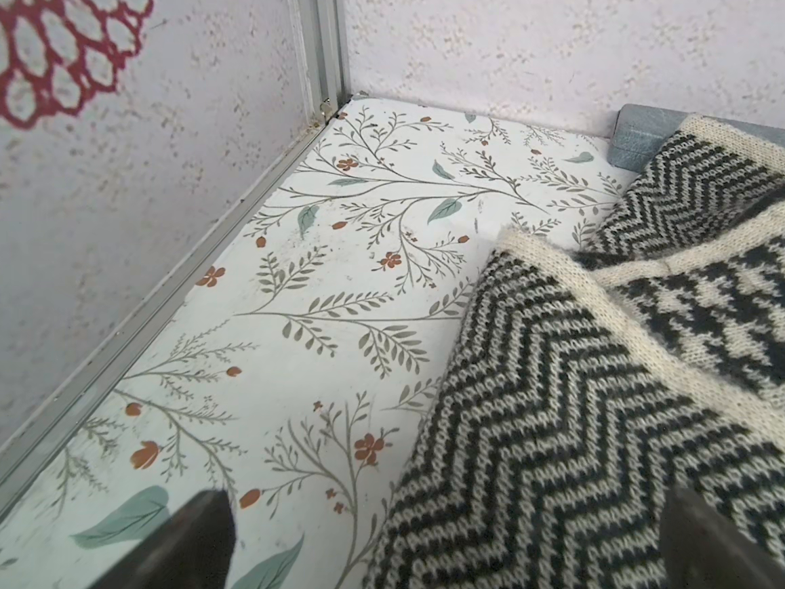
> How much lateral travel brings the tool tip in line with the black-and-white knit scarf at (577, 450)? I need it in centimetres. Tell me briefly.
About 5 centimeters right.
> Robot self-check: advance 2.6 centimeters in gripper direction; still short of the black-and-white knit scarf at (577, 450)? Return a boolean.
true
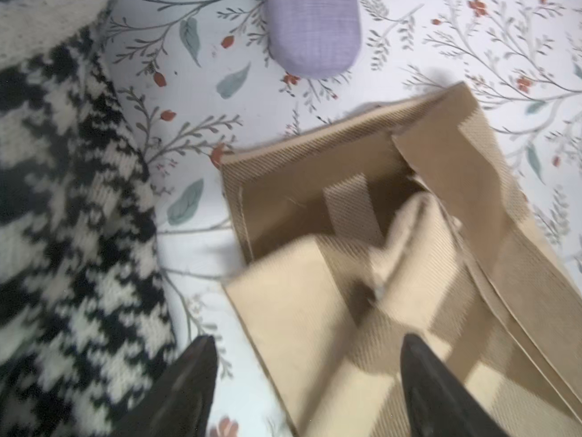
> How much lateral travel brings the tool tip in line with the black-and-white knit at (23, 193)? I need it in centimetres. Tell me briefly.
About 11 centimeters left.
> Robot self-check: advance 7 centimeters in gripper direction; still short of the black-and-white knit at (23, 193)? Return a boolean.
false
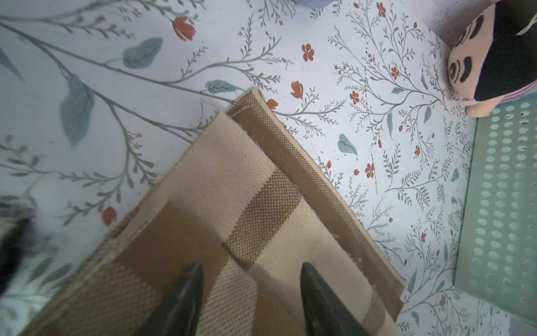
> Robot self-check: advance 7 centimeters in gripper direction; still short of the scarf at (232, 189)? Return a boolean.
false
